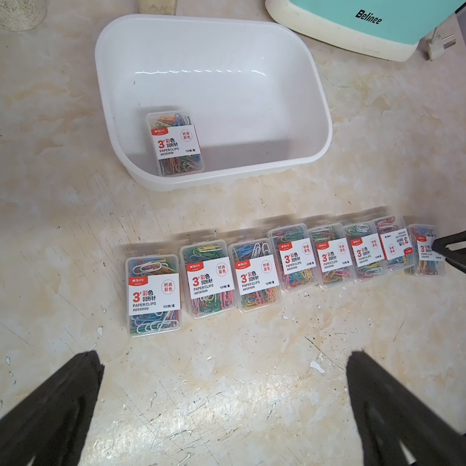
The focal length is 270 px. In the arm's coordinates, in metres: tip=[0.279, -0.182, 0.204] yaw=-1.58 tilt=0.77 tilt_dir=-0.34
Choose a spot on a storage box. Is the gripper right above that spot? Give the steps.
Storage box: at (307, 113)
Where the gripper would land: (162, 322)
Gap right in the image ≈ 0.165 m
Gap up in the image ≈ 0.228 m
Image right, in the arm's axes = (cos(yaw), sin(yaw)) = (cos(-1.58), sin(-1.58)) = (-0.009, -1.000)
Image up, in the arm's axes = (-sin(yaw), cos(yaw)) = (1.000, -0.009)
Move = gap right × image right + gap up × image up = 0.165 × (-0.009, -1.000) + 0.228 × (1.000, -0.009) = (0.227, -0.167) m
New position = tip + move = (0.279, -0.182) + (0.227, -0.167) = (0.506, -0.349) m
Length of the move = √(0.227² + (-0.167)²) = 0.282 m
Lined up (within 0.02 m)? 0.282 ≥ 0.02, so no
